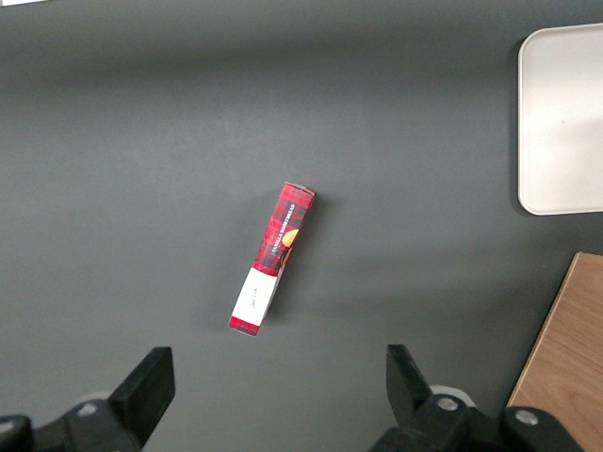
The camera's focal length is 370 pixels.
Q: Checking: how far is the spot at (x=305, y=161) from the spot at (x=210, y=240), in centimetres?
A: 19.0 centimeters.
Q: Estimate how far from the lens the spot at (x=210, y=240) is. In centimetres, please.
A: 56.6 centimeters.
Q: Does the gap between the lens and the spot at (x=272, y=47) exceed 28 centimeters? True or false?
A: True.
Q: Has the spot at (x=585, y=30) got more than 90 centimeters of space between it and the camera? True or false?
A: False.
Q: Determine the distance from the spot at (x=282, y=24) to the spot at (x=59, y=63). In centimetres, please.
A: 33.2 centimeters.
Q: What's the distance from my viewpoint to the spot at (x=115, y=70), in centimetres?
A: 53.4 centimeters.
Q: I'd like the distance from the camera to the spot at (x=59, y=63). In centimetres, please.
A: 53.4 centimeters.
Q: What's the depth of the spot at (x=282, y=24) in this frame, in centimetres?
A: 52.0 centimeters.
